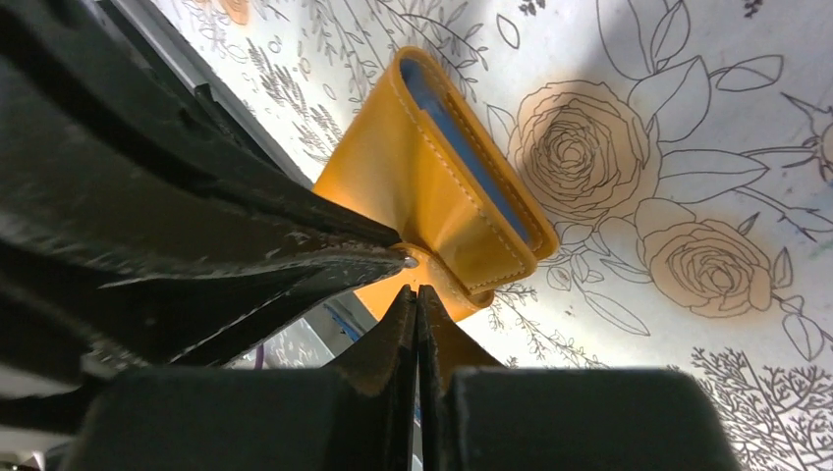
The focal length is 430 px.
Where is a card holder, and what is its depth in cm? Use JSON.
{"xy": [417, 171], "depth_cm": 13.1}
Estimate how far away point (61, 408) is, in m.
0.090
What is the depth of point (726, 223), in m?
0.092
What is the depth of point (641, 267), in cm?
11.2
